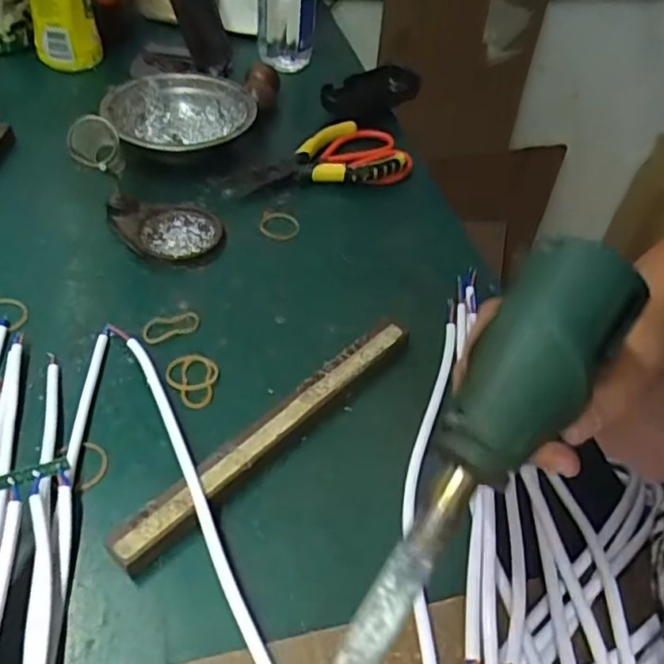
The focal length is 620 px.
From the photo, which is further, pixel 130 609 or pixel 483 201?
pixel 483 201

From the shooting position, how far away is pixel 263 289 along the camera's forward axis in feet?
1.418

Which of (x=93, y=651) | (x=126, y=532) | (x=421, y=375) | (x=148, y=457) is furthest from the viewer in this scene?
(x=421, y=375)

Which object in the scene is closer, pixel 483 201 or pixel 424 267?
pixel 424 267

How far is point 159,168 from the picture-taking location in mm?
496

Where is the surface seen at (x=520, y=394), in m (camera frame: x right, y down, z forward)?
(0.059, 0.020, 0.194)

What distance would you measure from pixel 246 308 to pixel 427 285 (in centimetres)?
14.3

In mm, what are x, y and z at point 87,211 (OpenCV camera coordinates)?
(-188, -92, 478)

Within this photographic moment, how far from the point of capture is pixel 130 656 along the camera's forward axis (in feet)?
0.906

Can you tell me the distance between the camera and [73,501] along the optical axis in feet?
1.028

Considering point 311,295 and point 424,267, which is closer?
point 311,295

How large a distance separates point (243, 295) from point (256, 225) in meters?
0.079

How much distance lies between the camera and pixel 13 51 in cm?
61.1

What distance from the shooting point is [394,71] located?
0.565 meters

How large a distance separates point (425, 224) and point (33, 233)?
309 mm

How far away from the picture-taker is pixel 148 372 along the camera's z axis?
366 millimetres

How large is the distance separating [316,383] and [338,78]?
38.3cm

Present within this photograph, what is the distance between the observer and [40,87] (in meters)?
0.641

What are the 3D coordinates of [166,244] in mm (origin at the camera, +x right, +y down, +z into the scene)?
(-123, -65, 459)

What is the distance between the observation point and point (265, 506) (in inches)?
13.01

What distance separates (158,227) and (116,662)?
299 millimetres

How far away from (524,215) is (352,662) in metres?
0.987

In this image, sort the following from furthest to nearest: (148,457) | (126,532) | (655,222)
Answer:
(655,222), (148,457), (126,532)
